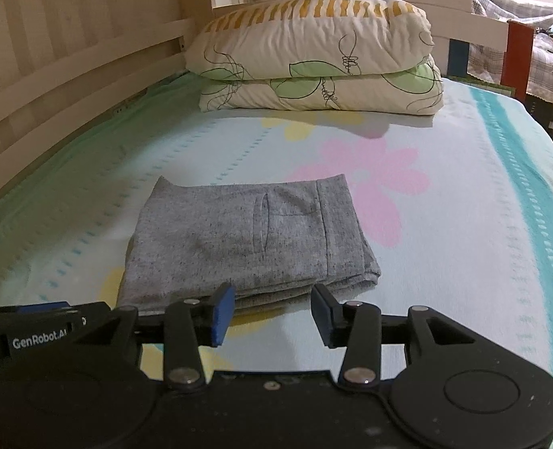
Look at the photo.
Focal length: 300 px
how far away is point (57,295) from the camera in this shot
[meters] 0.313 meters.
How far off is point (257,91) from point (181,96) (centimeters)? About 35.5 centimeters apart.
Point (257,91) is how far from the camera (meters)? I'd estimate 0.717 meters.
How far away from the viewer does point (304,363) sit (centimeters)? I'd say 24.9 centimeters.
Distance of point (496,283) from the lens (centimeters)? Its depth is about 29.5 centimeters.
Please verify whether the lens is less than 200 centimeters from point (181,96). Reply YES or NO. YES.
